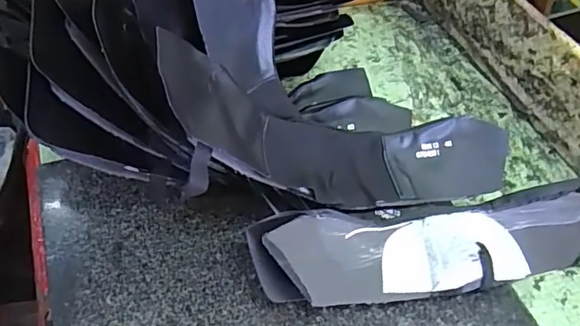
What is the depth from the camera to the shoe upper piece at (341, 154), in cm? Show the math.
Opposite edges: (164, 86), (502, 183)
Actual size across the view ~ 27.1 cm
Size in the image = sqrt((502 - 164)**2 + (183 - 86)**2) = 352 px
Focal length ~ 500 px
Depth = focal length * actual size / size in the image = 500 * 27.1 / 352 = 38.5 cm
